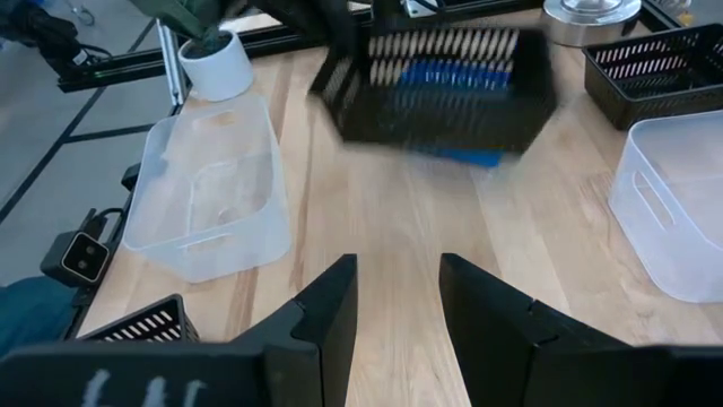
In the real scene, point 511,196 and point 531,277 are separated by 9.3 centimeters, point to point.
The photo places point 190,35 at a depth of 52.5 centimeters.
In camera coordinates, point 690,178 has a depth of 35.4 centimeters.
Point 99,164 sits 206.6 centimeters from the camera.
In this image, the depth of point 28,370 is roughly 3.5 centimeters.
